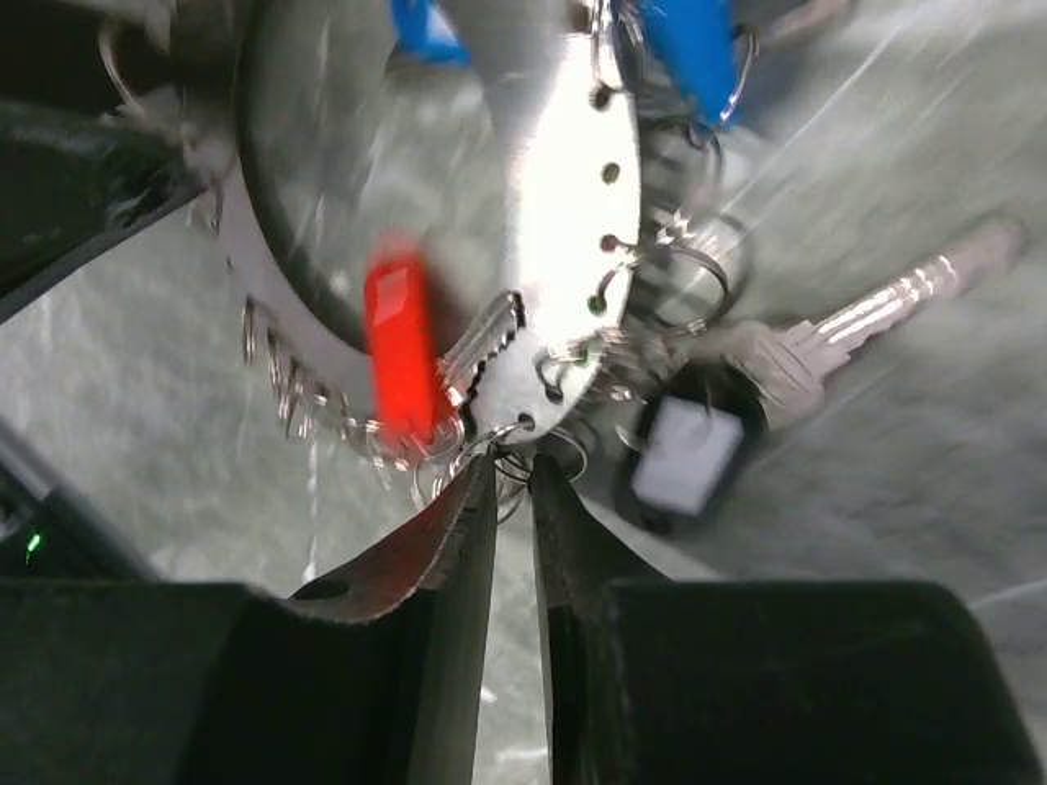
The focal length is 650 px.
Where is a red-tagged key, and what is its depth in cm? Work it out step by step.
Position in the image: (413, 401)
Endpoints: (390, 243), (418, 439)
Span in the image = √((418 − 390)² + (439 − 243)²) = 198 px
Actual span ≈ 4.8 cm
Depth = focal length × actual span ÷ span in the image = 650 × 4.8 ÷ 198 = 15.8 cm
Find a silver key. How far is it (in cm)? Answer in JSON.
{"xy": [499, 319], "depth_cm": 13.6}
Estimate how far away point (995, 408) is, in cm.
9.7
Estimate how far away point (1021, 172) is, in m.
0.084
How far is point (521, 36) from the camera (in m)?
0.107
